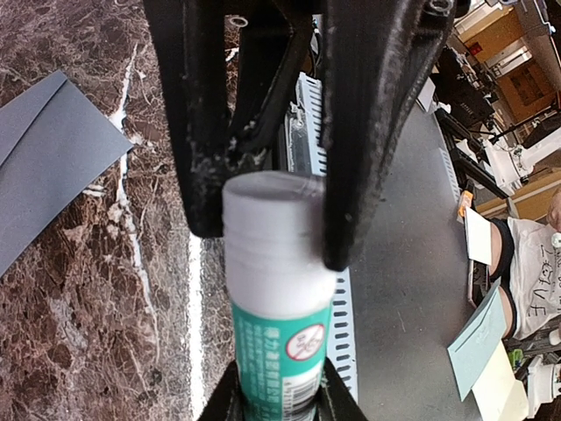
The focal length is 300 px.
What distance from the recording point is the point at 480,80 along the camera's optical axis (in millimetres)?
2776

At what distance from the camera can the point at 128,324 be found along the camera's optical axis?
17.9 centimetres

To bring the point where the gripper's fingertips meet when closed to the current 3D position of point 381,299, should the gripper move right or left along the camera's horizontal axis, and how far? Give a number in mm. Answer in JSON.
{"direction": "right", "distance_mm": 118}

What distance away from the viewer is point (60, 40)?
20.9 cm

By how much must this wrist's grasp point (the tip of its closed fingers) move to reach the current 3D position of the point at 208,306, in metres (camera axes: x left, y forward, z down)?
(0.051, 0.122, 0.017)

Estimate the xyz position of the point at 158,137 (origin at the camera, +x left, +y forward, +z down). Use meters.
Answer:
(0.098, 0.238, -0.063)

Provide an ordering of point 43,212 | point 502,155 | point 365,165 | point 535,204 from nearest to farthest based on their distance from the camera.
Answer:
1. point 365,165
2. point 43,212
3. point 502,155
4. point 535,204

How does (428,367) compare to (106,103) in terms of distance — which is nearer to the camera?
(106,103)

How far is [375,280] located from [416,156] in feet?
0.88

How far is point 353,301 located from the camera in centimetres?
28.8

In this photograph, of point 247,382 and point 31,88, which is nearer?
point 247,382

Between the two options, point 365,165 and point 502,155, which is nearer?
point 365,165

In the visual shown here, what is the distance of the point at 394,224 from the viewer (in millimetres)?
369

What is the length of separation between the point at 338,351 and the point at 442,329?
20.8 centimetres

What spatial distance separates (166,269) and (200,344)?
0.06m

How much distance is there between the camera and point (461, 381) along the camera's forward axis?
0.35m

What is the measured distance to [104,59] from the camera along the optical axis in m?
0.23

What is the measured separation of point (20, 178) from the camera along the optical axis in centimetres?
16.2

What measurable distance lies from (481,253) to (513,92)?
5712 mm

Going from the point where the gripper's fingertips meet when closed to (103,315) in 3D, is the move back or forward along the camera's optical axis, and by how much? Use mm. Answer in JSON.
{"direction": "forward", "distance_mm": 80}

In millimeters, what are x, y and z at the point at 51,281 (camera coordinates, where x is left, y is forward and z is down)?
(148, 159, 47)

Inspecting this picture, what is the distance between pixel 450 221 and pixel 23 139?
0.59 meters

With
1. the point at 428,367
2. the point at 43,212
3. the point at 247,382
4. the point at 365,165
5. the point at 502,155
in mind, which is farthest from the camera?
the point at 502,155

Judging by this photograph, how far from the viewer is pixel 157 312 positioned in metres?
0.19

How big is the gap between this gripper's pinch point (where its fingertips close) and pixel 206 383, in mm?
132

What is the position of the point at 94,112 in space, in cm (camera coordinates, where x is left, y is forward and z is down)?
(14.8, 20.9, -8.2)

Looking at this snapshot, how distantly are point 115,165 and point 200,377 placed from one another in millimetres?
172
